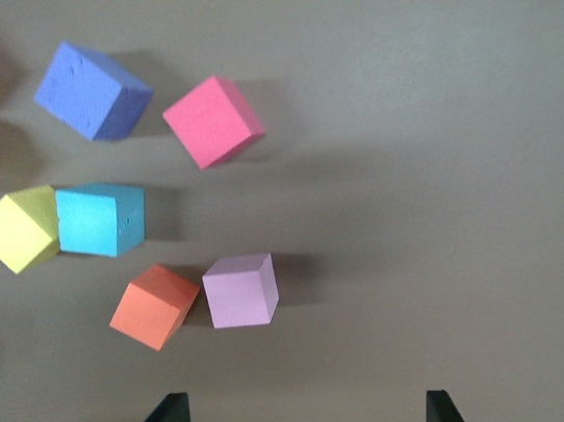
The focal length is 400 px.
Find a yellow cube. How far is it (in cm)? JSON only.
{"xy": [28, 215], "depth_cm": 39.4}
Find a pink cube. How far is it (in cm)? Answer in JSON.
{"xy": [239, 285], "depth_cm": 40.4}
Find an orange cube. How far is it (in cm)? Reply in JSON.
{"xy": [156, 301], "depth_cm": 41.4}
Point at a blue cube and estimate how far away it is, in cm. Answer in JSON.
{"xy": [86, 88], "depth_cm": 35.0}
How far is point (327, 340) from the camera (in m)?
0.490
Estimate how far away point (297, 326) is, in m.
0.485
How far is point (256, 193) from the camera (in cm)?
43.6
